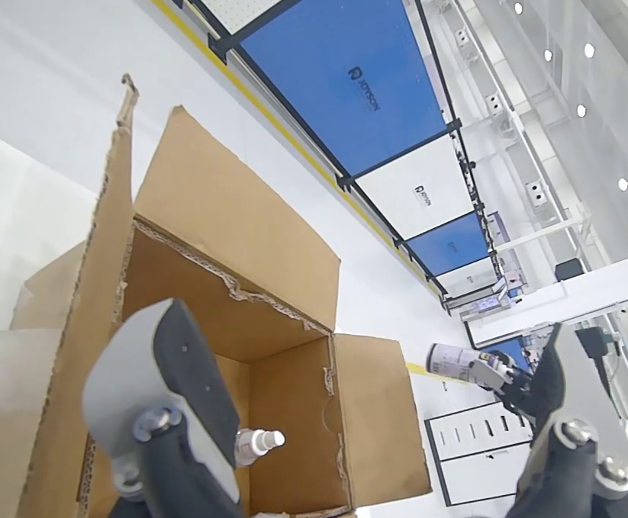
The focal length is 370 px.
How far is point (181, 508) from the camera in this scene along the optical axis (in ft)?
0.210

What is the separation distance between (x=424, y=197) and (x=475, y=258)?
1.426 meters

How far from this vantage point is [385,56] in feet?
7.475

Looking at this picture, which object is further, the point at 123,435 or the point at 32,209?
the point at 32,209

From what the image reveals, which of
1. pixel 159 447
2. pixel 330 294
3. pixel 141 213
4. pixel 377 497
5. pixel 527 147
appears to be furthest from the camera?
pixel 527 147

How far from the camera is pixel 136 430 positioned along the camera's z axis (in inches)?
3.10

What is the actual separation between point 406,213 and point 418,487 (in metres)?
3.196

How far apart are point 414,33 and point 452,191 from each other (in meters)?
1.434

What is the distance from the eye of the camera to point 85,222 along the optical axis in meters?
0.458

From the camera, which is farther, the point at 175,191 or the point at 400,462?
the point at 400,462

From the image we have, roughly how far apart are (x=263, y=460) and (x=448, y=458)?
9.010ft

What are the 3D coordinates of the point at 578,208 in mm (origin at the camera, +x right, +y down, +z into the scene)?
(4193, -855, 5370)

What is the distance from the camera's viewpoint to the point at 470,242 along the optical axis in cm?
393.3

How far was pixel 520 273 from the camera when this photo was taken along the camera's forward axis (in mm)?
5283

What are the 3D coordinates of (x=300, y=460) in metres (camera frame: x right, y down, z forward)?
(-0.020, 0.255, 0.439)

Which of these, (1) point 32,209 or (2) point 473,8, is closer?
(1) point 32,209

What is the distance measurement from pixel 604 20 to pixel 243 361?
6519 millimetres

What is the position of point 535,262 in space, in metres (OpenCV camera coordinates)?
(3.472, 0.011, 5.342)

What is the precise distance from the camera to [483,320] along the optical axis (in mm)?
5275

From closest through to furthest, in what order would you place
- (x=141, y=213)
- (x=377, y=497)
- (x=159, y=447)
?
1. (x=159, y=447)
2. (x=141, y=213)
3. (x=377, y=497)

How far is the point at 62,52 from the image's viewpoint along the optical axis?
1.289m

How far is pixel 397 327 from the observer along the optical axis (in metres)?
3.113

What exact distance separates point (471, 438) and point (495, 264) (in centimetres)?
244.5
